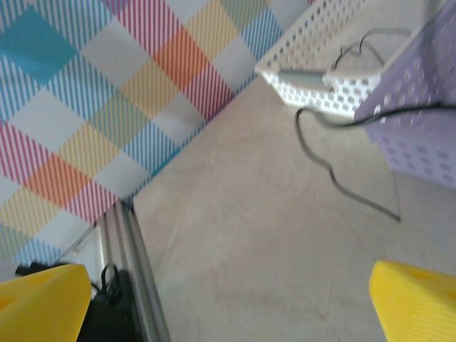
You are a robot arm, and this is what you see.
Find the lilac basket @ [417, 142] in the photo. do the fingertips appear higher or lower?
Lower.
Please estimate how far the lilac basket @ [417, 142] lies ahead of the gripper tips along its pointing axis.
0.130 meters.
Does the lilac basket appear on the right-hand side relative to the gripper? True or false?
True.
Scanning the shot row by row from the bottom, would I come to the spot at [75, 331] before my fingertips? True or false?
True.
